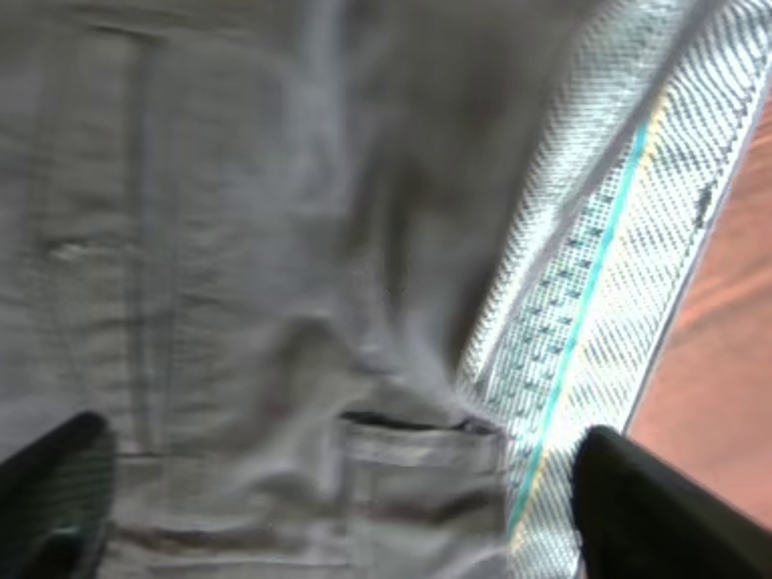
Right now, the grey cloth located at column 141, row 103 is 13 cm from the gripper tips.
